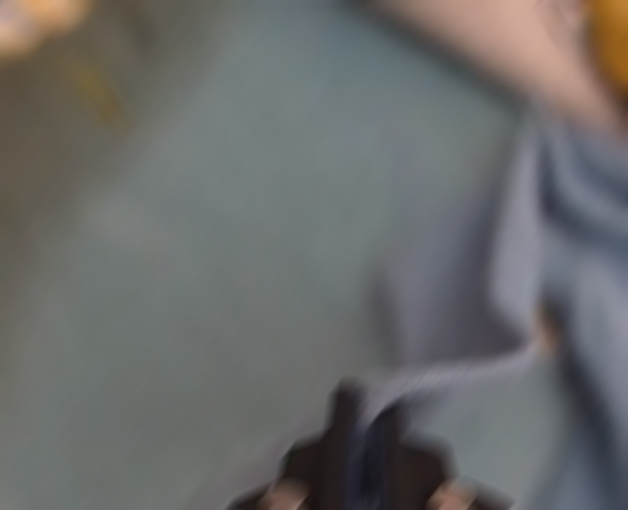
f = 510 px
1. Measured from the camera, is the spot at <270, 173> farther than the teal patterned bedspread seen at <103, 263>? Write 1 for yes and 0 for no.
1
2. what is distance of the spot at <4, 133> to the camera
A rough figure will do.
Depth: 8 inches.
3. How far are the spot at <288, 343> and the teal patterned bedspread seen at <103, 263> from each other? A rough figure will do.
About 4 inches, straight-line.
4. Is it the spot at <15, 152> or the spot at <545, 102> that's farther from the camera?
The spot at <545, 102> is the more distant one.
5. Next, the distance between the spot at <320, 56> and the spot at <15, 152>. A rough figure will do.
About 7 inches, straight-line.
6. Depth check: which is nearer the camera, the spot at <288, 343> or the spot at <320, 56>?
Should be the spot at <288, 343>.
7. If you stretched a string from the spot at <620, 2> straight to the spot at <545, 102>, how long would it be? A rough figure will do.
Roughly 3 inches.
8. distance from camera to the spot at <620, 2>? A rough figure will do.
It's 9 inches away.
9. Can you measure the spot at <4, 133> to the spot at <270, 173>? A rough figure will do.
Approximately 5 inches.
